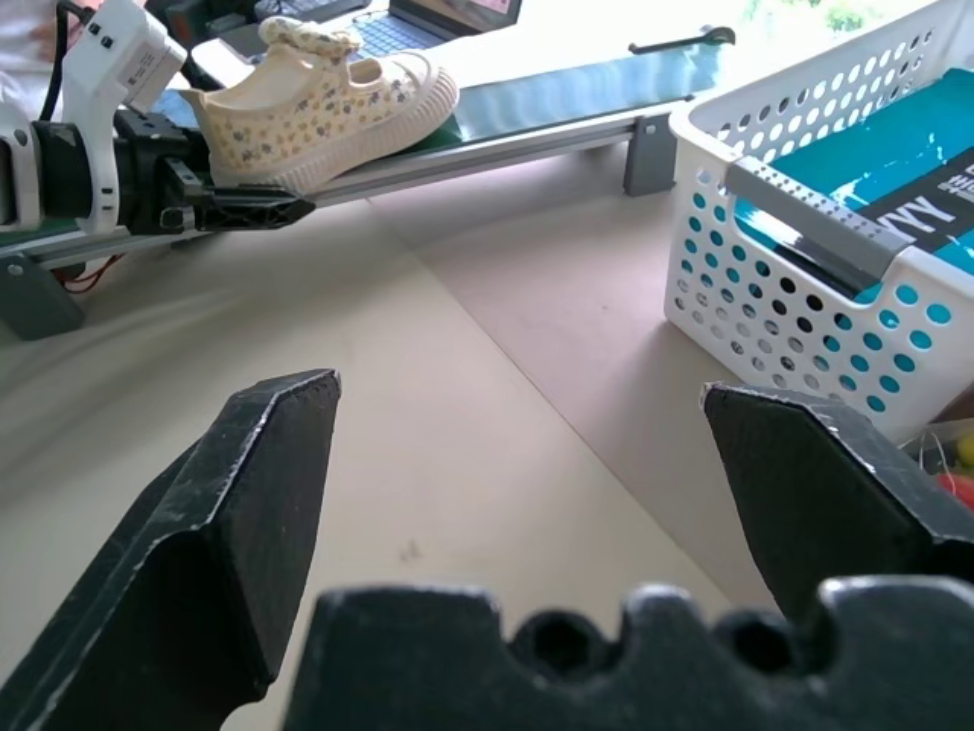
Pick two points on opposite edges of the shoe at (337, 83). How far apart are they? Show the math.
Real size ≈ 14.3 cm
Opposite edges: (208, 144), (408, 50)
Size in pixels = sqrt((408 - 208)^2 + (144 - 50)^2) = 221 px
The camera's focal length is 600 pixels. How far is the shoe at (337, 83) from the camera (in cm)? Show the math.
Distance from the camera = focal length * real size / size in pixels = 600 * 14.3 / 221 = 38.8 cm
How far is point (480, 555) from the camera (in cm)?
28.7
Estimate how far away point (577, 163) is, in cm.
51.3
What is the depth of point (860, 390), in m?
0.263
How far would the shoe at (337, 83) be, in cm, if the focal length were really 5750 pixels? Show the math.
Distance from the camera = focal length * real size / size in pixels = 5750 * 14.3 / 221 = 372.1 cm
